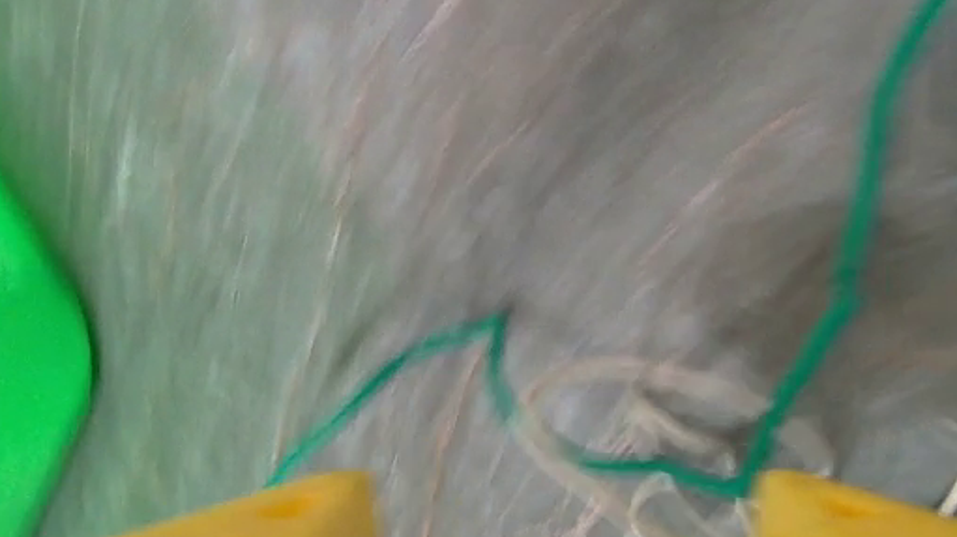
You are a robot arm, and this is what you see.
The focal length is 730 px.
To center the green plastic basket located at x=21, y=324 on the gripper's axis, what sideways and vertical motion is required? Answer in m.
left 0.168 m, down 0.052 m
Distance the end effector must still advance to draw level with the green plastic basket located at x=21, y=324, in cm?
about 12.0 cm
